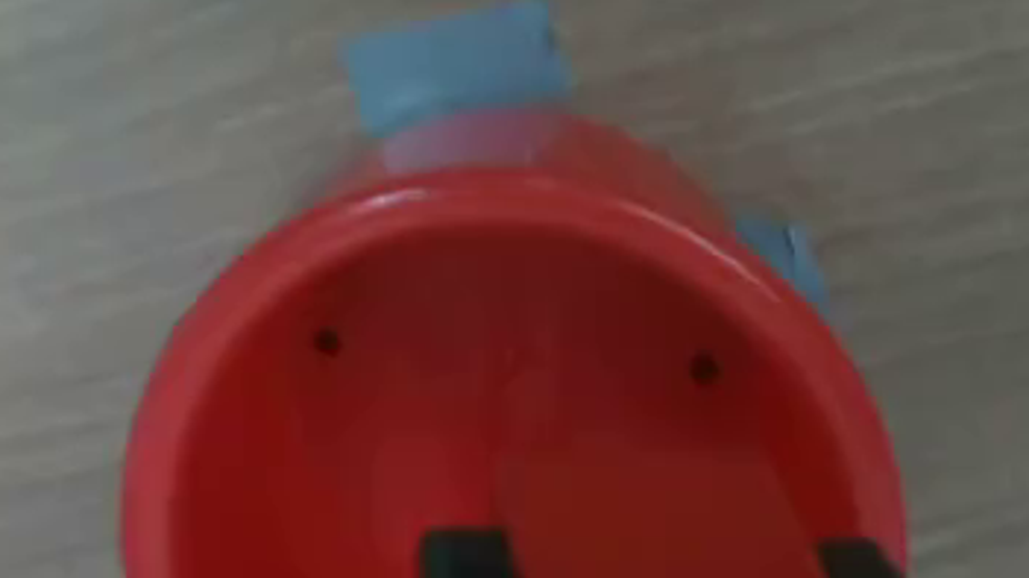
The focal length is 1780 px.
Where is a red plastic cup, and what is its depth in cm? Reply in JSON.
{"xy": [514, 330], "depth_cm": 28.5}
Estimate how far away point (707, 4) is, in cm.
27.7
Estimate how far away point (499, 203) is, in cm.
21.1
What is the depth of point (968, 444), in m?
0.28
